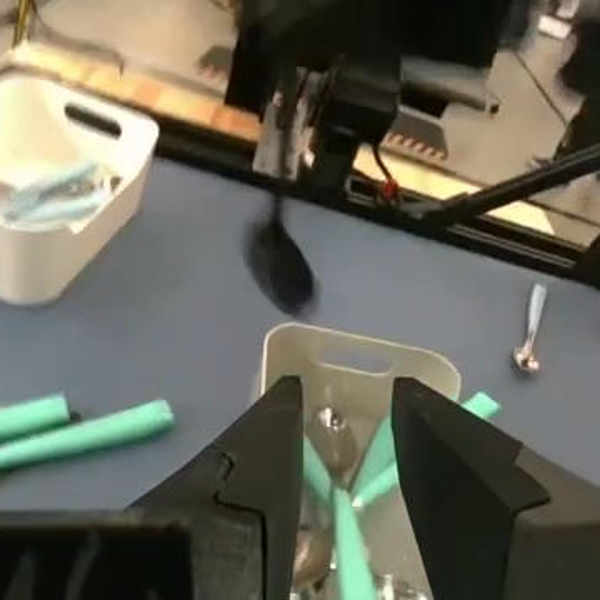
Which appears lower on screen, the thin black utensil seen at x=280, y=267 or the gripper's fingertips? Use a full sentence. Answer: In the photo, the gripper's fingertips appear lower than the thin black utensil seen at x=280, y=267.
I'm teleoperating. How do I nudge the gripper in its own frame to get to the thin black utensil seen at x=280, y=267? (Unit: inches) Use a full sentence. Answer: The gripper should go 1.2 in to the left, 3.5 in down and 16.0 in forward.
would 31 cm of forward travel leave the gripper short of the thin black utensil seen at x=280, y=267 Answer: yes
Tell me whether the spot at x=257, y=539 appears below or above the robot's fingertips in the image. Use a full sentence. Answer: The spot at x=257, y=539 appears below the robot's fingertips in the image.
